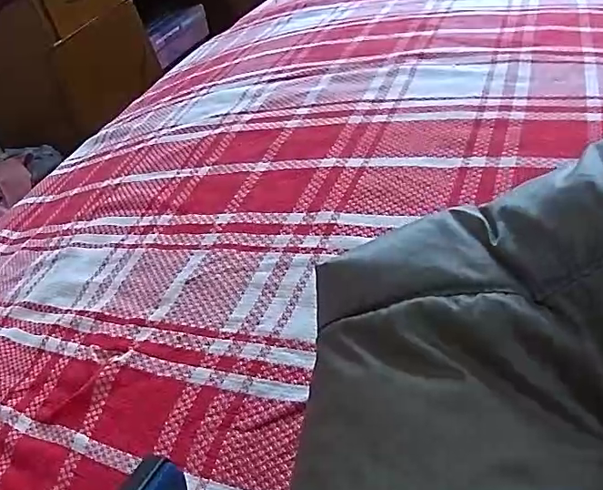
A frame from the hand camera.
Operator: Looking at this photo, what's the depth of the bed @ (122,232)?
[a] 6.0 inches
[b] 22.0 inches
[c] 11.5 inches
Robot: c
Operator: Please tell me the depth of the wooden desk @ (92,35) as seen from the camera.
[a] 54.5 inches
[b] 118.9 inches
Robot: a
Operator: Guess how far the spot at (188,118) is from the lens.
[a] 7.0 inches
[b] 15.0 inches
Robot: b
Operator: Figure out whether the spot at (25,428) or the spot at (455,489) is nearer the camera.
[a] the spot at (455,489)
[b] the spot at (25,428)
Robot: a
